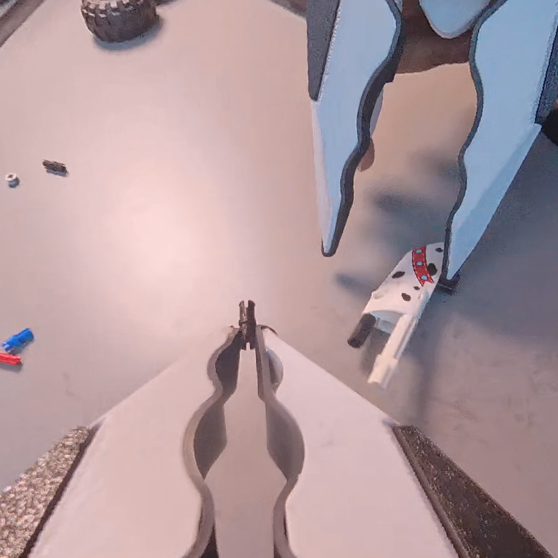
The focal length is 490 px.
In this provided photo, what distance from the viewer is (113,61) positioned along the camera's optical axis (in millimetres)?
408

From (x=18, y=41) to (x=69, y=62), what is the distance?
7.2 cm

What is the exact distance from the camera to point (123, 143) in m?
0.342

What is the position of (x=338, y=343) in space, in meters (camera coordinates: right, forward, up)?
(0.027, 0.223, -0.032)

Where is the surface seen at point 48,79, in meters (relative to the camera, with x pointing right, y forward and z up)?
(-0.175, 0.404, 0.142)

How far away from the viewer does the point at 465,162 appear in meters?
0.208

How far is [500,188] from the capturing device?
20.8 centimetres

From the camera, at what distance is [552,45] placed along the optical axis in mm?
193

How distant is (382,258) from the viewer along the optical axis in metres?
0.253

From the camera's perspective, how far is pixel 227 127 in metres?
0.338

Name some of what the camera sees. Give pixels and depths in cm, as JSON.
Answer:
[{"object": "tiny black pin", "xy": [245, 318], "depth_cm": 15.0}]

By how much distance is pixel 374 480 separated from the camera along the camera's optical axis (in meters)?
0.080
